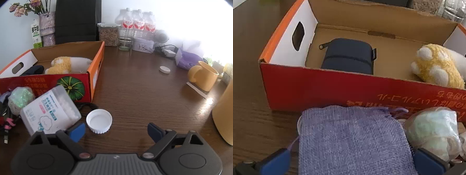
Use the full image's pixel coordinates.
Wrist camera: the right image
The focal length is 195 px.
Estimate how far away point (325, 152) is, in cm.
16.4
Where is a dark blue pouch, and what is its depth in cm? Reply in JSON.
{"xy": [348, 56], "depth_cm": 25.9}
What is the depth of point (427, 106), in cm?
20.9
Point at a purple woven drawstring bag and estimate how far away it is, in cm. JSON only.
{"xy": [354, 149], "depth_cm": 16.5}
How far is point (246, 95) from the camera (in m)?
0.232
